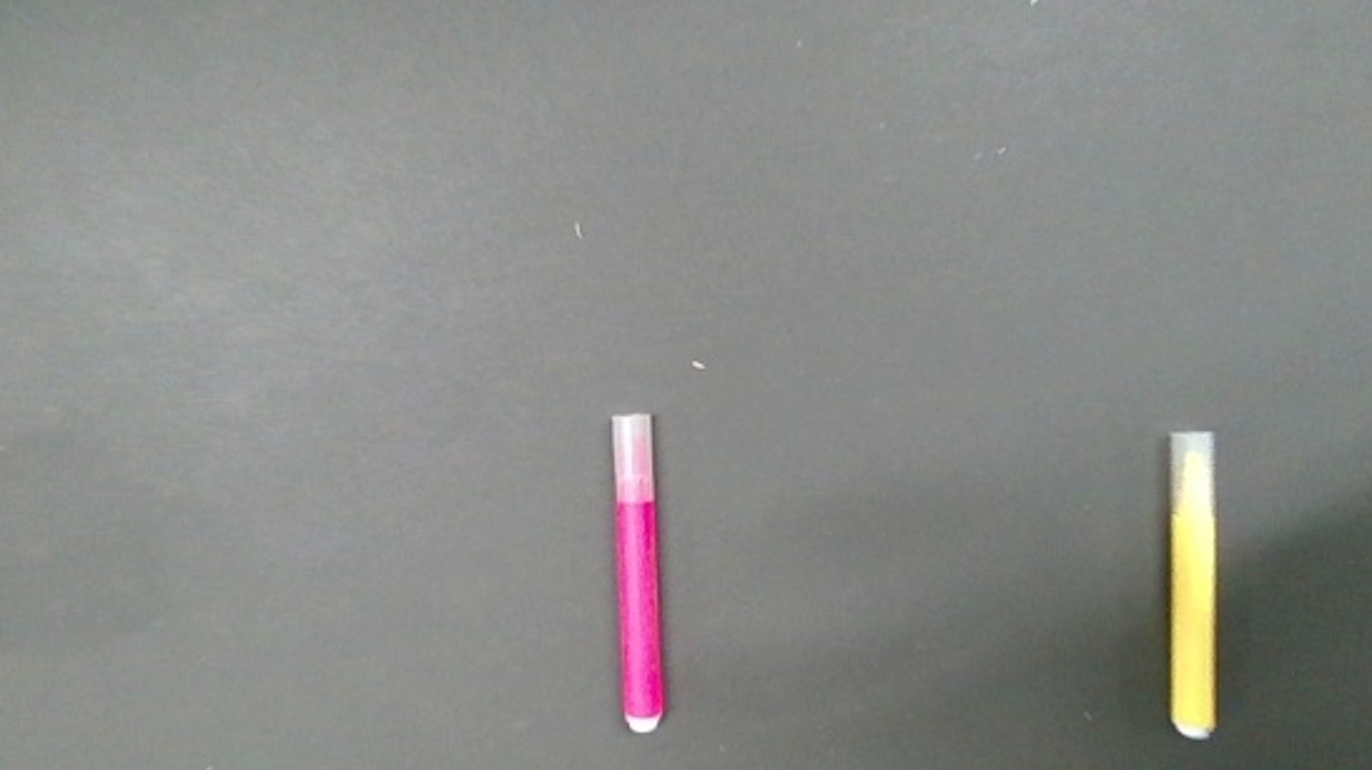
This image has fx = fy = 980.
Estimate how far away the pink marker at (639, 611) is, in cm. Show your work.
Actual size ≈ 13.3 cm
Endpoints: (630, 414), (645, 730)
Size in the image = √((645 - 630)² + (730 - 414)²) = 316 px
Distance = focal length × actual size / size in the image = 980 × 13.3 / 316 = 41.2 cm
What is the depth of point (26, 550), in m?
0.40
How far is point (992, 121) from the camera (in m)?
0.39
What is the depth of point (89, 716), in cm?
41.3
